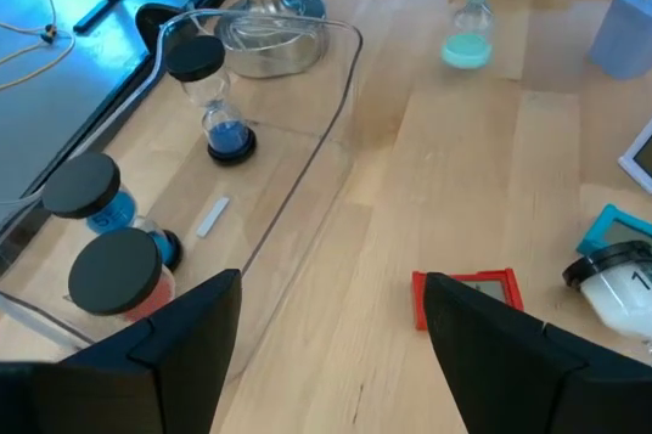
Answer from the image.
- In the camera view, does sliding the red clock @ <494, 282> away from the blue clock @ <616, 227> mean moving it right or left?
- left
- In standard pixel coordinates, does the blue clock @ <616, 227> have a larger x-coordinate than the red clock @ <494, 282>?
- yes
